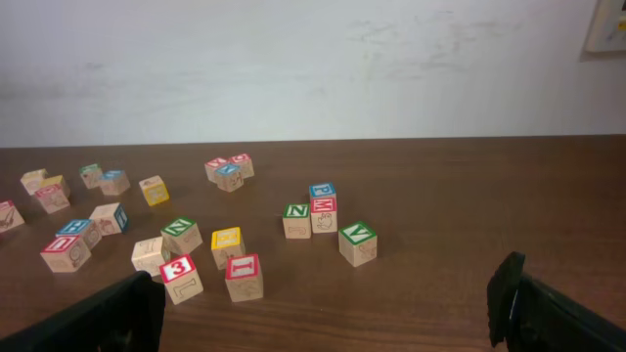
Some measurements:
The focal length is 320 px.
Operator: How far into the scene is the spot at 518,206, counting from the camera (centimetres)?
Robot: 39.4 cm
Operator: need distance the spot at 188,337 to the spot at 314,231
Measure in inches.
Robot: 6.8 in
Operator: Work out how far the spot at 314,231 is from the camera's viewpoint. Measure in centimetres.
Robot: 38.3 cm
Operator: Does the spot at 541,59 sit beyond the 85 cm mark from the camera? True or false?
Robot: false
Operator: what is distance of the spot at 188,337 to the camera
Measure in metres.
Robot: 0.277 m
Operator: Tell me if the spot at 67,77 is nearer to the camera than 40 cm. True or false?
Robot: false
